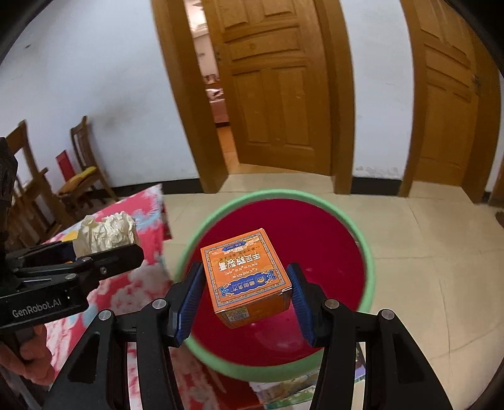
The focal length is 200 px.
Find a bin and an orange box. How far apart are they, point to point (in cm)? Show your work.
Bin: at (369, 262), depth ≈ 16.9 cm
Orange box: at (246, 274), depth ≈ 10.7 cm
Difference across the image ≈ 12.7 cm
Depth difference = 16.9 - 10.7 = 6.2 cm
Total distance = sqrt(difference across the image^2 + depth difference^2) = sqrt(12.7^2 + 6.2^2) = 14.1 cm
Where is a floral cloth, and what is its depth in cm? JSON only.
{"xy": [135, 284], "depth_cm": 19.3}
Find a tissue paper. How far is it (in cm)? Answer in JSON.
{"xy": [107, 233], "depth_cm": 12.1}
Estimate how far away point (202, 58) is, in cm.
277.3
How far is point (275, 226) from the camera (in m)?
0.315
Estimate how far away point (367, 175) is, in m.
0.981
